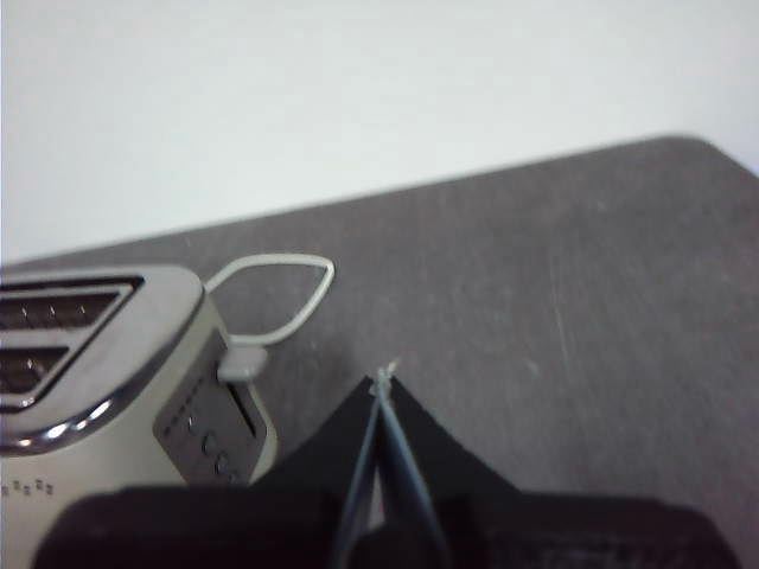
Relative to the gripper, the toaster seen at <116, 402> is on the left.
Counting only the direction the gripper points, the button seen at <209, 447> is ahead of the jaw tips by 153 mm.
The approach depth from the fingertips to the toaster seen at <116, 402> is about 113 mm.
In the wrist camera image, pointing straight at the button seen at <209, 447> requires the gripper to move down.
In the eye-in-hand camera, the up/down gap between the gripper's aim and the toaster seen at <116, 402> is 80 mm down.
